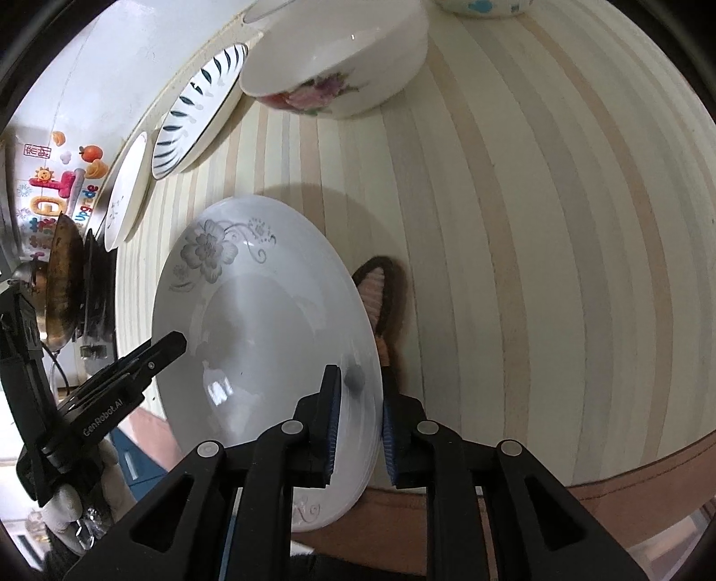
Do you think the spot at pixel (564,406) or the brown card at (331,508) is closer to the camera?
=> Can't see any brown card
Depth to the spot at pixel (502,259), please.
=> 0.109 m
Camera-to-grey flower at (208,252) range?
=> 0.162 m
